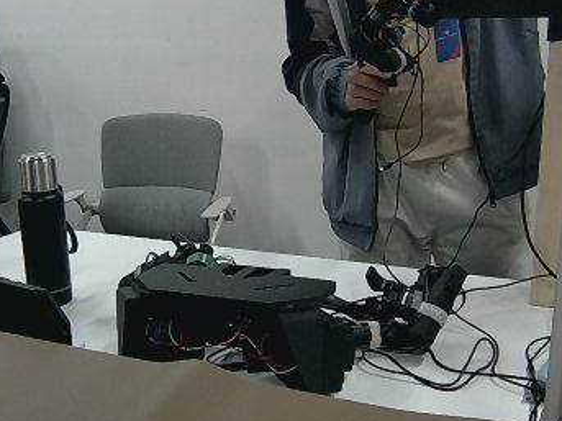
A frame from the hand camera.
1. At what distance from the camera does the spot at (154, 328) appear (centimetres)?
96.0 cm.
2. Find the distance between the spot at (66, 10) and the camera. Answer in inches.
116.5 in.
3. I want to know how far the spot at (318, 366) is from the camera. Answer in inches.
33.8 in.
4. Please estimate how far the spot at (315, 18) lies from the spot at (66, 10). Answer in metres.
1.713 m.
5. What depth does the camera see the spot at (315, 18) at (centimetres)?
155.9 cm.
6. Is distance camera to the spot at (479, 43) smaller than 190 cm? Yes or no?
Yes.
